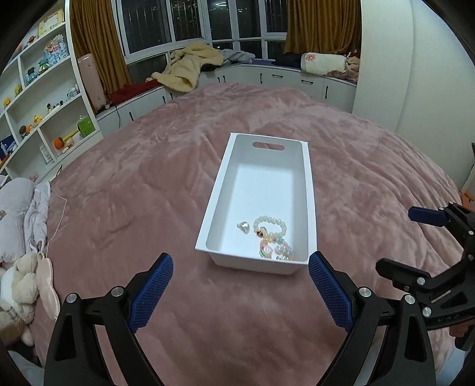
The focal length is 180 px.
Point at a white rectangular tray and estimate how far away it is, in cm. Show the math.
Position in the image: (309, 190)
Endpoints: (210, 196), (315, 211)
Apparent size = √((315 - 210)² + (211 - 196)²) = 106 px
Physical size ≈ 18.2 cm
Depth = focal length · physical size / apparent size = 180 · 18.2 / 106 = 30.9 cm
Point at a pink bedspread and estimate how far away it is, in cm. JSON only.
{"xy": [134, 208], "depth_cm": 41.1}
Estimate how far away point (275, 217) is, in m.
0.396
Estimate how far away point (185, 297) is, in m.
0.299
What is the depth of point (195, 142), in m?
0.544
